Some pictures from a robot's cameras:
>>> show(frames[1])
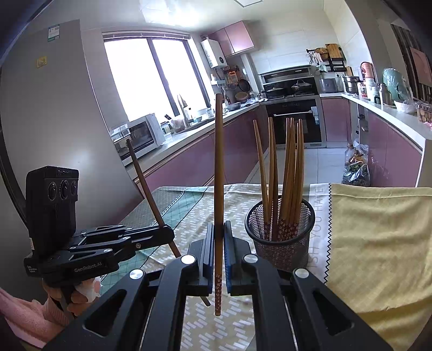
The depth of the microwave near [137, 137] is 96 cm.
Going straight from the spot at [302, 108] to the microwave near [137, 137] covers 205 cm.
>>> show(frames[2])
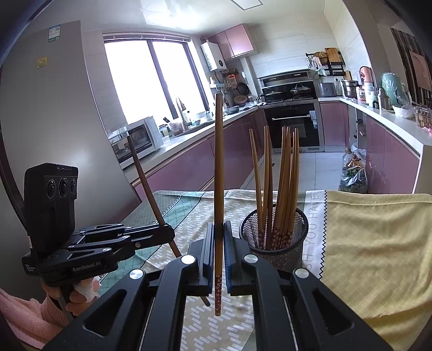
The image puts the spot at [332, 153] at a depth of 192 cm.
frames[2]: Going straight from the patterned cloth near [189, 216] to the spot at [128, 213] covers 40 cm.
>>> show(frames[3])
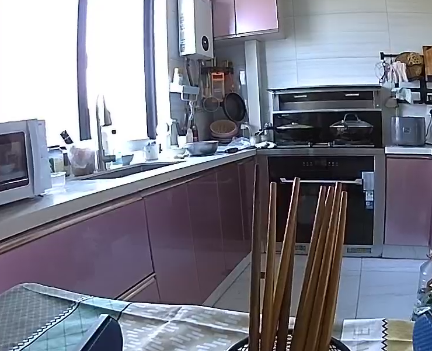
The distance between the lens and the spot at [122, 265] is 118 cm.
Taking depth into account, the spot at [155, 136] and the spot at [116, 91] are 49 cm apart.
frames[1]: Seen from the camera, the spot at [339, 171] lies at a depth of 146 cm.
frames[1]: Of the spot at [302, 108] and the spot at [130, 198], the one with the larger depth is the spot at [302, 108].
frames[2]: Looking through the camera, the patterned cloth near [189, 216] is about 44 cm away.
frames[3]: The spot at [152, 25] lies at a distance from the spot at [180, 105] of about 66 cm.
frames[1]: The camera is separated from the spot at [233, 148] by 158 cm.
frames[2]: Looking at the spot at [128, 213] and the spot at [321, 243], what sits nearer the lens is the spot at [321, 243].
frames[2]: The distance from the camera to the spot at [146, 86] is 146 cm.
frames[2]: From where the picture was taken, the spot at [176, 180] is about 101 cm away.
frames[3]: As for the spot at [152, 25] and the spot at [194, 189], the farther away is the spot at [152, 25].
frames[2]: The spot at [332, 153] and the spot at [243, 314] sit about 246 cm from each other.
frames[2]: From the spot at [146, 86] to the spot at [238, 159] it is 132 cm.
